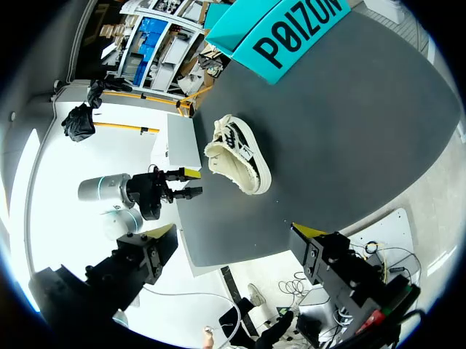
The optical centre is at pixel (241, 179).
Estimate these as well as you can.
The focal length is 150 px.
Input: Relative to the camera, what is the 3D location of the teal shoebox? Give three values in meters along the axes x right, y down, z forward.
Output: (0.052, -0.278, 0.244)
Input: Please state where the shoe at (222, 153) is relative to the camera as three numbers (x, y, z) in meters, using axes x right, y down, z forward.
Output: (-0.030, -0.053, 0.395)
